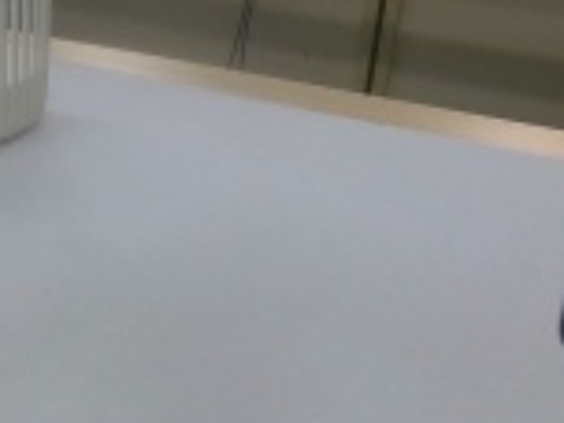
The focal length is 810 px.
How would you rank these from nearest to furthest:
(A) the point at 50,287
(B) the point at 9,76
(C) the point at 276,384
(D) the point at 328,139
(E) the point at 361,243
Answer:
(C) the point at 276,384 < (A) the point at 50,287 < (E) the point at 361,243 < (B) the point at 9,76 < (D) the point at 328,139

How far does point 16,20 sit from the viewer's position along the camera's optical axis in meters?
0.353

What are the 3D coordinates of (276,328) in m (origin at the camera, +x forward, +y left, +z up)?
(0.281, 0.003, -0.039)

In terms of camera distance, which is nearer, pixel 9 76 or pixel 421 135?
pixel 9 76

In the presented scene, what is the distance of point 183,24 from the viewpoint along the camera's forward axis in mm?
1627

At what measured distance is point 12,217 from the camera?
321mm

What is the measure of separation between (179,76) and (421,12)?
3.485ft

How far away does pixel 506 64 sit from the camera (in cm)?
155.5

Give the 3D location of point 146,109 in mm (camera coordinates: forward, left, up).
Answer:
(434, 74, 55)

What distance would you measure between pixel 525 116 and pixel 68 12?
932 mm

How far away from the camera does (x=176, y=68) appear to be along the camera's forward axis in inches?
22.93

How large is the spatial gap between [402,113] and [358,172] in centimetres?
16.2

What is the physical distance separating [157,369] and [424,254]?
129 millimetres

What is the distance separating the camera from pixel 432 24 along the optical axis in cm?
155.1

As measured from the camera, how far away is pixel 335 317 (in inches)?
11.46

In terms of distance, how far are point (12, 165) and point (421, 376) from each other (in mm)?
201

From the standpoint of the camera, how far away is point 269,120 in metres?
0.437

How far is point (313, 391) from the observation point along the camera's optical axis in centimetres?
25.7

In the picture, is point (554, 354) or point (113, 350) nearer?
point (113, 350)

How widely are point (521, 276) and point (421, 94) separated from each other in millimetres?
1320

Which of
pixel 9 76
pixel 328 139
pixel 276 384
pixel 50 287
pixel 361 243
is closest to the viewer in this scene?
pixel 276 384

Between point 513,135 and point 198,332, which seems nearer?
point 198,332

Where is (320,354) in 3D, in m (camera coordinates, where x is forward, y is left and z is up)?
(0.273, -0.011, -0.045)
